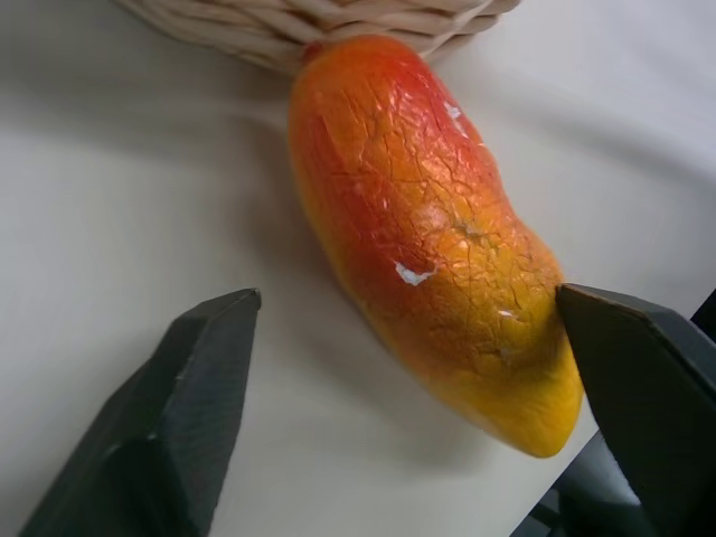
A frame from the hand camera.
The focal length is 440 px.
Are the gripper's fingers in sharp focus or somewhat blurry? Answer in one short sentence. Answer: The gripper's fingers are somewhat blurry.
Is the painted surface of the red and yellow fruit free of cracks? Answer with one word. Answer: No
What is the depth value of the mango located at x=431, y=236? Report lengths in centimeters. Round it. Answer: 9
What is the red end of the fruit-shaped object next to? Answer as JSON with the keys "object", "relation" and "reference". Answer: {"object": "red end of the fruit-shaped object", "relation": "next to", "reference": "wicker basket"}
